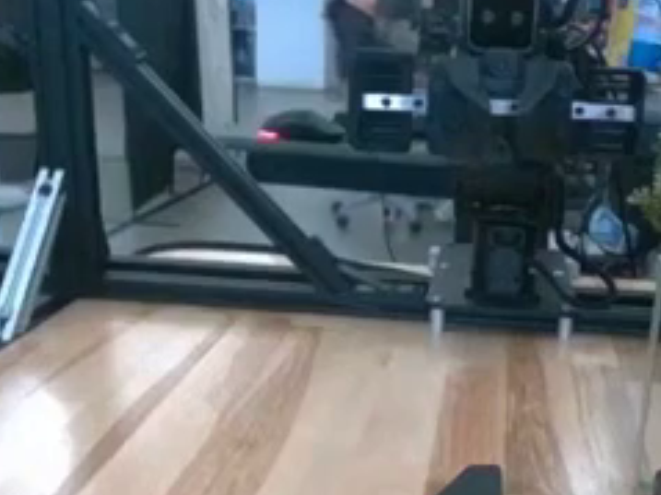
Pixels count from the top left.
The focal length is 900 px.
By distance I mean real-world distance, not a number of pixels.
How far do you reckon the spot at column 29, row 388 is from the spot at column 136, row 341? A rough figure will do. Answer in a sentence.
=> The direct distance between the spot at column 29, row 388 and the spot at column 136, row 341 works out to 10 cm.
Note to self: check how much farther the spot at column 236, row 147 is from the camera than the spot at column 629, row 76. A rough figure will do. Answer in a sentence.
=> Along the optical axis, the spot at column 236, row 147 is offset behind the spot at column 629, row 76 by 80 cm.
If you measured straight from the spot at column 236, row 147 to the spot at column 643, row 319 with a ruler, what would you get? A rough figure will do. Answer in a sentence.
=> The 3D distance between the spot at column 236, row 147 and the spot at column 643, row 319 comes to 77 cm.
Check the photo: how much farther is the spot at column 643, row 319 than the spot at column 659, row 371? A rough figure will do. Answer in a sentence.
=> Compared with the spot at column 659, row 371, the spot at column 643, row 319 is farther from the lens by 11 cm.
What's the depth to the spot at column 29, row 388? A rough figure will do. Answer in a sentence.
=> The camera sees the spot at column 29, row 388 at a depth of 58 cm.
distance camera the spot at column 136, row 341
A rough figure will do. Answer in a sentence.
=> The picture puts the spot at column 136, row 341 at a depth of 67 cm.
